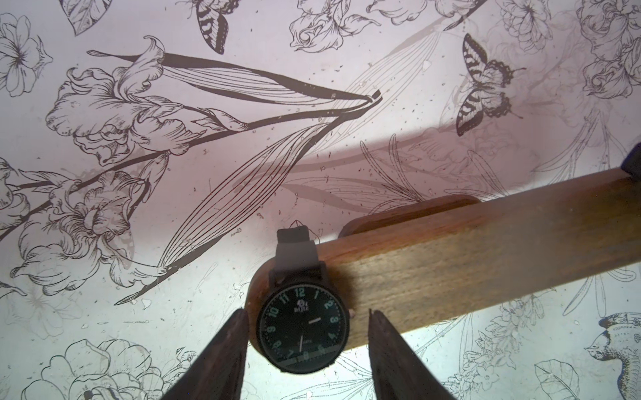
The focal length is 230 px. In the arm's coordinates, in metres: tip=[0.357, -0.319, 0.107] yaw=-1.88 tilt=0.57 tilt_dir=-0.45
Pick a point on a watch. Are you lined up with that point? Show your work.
Watch: pixel (302, 324)
Spot straight below the gripper: (310, 322)
Error right in the picture ≈ -0.003 m
Error up in the picture ≈ 0.001 m
Picture right, in the arm's axes = (cos(yaw), sin(yaw)) = (cos(-1.88), sin(-1.88)) = (-0.304, -0.953)
Picture up, in the arm's axes = (-sin(yaw), cos(yaw)) = (0.953, -0.304)
Move = error right × picture right + error up × picture up = -0.003 × (-0.304, -0.953) + 0.001 × (0.953, -0.304) = (0.002, 0.003) m
Goal = tip + move = (0.357, -0.319) + (0.002, 0.003) = (0.359, -0.316) m
Distance to move = √(0.002² + 0.003²) = 0.004 m
Lined up (within 0.02 m)? 0.004 < 0.02, so yes
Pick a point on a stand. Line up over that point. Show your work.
Stand: pixel (451, 263)
Spot straight below the gripper: (310, 322)
Error right in the picture ≈ 0.071 m
Error up in the picture ≈ 0.021 m
Picture right, in the arm's axes = (cos(yaw), sin(yaw)) = (cos(-1.88), sin(-1.88)) = (-0.304, -0.953)
Picture up, in the arm's axes = (-sin(yaw), cos(yaw)) = (0.953, -0.304)
Move = error right × picture right + error up × picture up = 0.071 × (-0.304, -0.953) + 0.021 × (0.953, -0.304) = (-0.002, -0.074) m
Goal = tip + move = (0.357, -0.319) + (-0.002, -0.074) = (0.355, -0.393) m
Distance to move = √((-0.002)² + (-0.074)²) = 0.074 m
Lined up before moving (within 0.02 m)? 0.074 ≥ 0.02, so no
